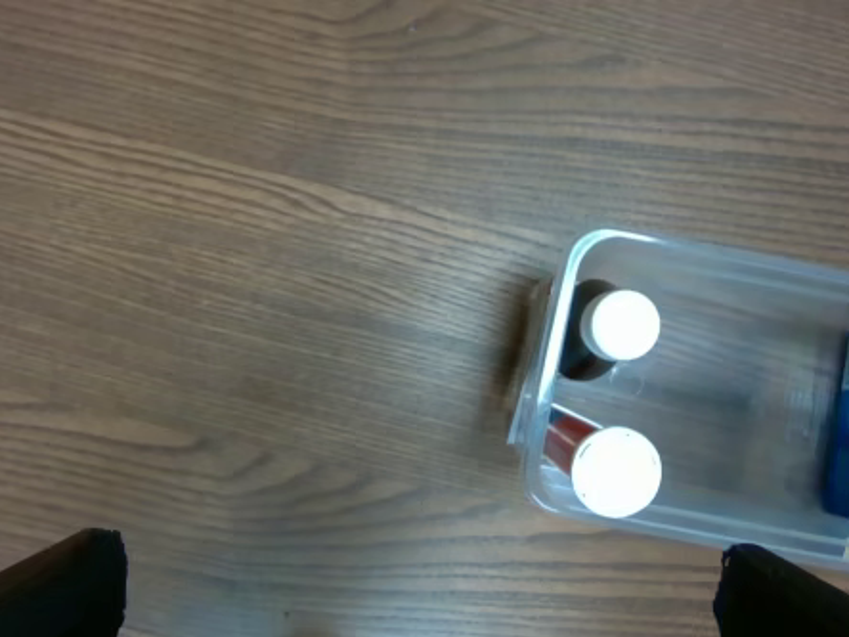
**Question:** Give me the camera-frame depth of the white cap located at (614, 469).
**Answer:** 231 mm

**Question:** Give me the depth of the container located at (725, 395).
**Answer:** 379 mm

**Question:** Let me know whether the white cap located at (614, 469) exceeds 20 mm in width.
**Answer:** yep

